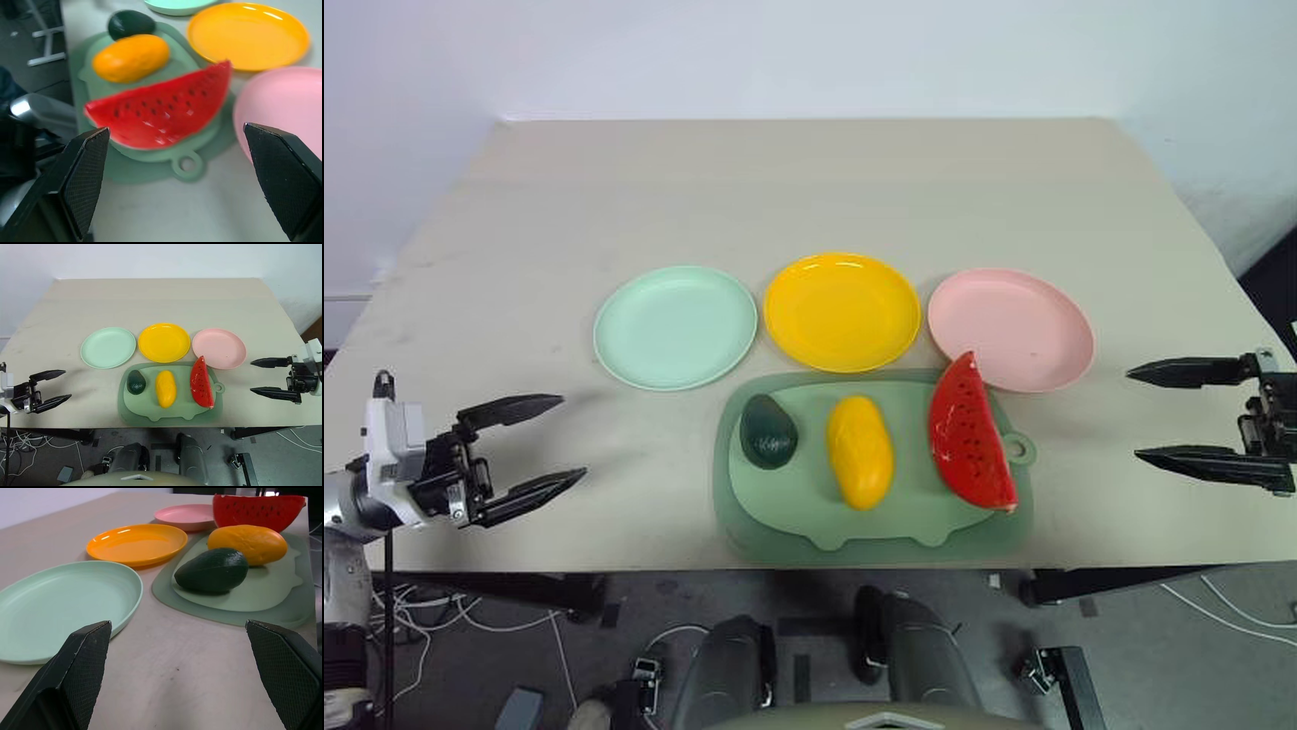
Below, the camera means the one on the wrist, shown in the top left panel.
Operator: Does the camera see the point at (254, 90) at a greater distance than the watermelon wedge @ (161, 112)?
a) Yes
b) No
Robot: a)
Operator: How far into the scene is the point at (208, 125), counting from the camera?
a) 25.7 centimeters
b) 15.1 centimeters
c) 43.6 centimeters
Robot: a)
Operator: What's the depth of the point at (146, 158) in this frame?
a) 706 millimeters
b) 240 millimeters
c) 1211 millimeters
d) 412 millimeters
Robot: b)
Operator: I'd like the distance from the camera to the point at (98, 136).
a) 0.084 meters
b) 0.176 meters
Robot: a)
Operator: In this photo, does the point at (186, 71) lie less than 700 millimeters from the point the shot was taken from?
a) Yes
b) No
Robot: a)
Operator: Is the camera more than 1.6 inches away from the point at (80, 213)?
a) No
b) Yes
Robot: b)
